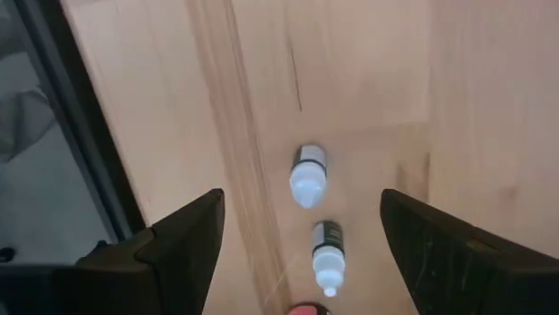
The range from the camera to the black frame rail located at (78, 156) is 18 centimetres.
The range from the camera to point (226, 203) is 19 centimetres.
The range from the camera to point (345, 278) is 20 centimetres.
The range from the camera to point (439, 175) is 16 centimetres.
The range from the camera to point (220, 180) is 18 centimetres.
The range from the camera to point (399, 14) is 14 centimetres.
